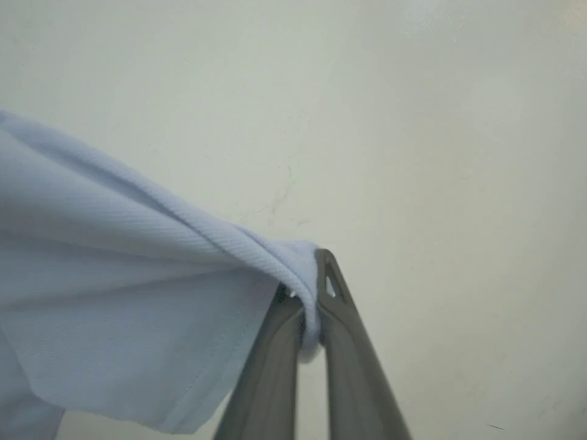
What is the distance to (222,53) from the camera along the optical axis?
1.015ft

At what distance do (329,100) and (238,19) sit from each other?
11.5 cm

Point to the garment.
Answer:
(85, 269)

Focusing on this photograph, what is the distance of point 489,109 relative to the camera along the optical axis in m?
0.33

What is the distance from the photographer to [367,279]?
324 mm

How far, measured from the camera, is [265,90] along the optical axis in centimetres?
31.7

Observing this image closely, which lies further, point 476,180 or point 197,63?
point 476,180

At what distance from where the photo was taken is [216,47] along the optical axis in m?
0.31

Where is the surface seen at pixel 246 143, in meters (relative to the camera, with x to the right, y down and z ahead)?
(-0.048, -0.080, 0.327)

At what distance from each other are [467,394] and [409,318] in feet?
0.44

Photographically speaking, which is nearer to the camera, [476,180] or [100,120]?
[100,120]

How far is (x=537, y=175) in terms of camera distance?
0.34m

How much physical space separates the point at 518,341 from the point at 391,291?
188 millimetres

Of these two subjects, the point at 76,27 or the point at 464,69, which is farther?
the point at 464,69

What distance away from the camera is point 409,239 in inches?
13.42

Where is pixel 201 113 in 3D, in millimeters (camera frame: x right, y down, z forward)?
(-92, -107, 319)

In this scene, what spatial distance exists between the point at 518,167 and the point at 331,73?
0.816 feet

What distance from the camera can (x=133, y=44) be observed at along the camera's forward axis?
11.80 inches
